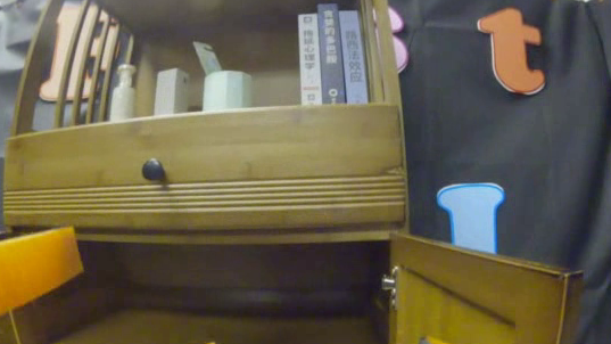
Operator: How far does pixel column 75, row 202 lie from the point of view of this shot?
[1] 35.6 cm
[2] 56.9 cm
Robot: 1
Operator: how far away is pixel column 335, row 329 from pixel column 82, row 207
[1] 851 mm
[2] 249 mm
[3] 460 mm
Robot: 3
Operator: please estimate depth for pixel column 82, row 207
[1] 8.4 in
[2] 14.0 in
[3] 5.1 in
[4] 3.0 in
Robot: 2
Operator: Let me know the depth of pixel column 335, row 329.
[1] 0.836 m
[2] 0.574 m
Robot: 2
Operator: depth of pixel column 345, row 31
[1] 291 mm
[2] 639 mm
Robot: 2
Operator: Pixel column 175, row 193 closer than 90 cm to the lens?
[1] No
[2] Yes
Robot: 2
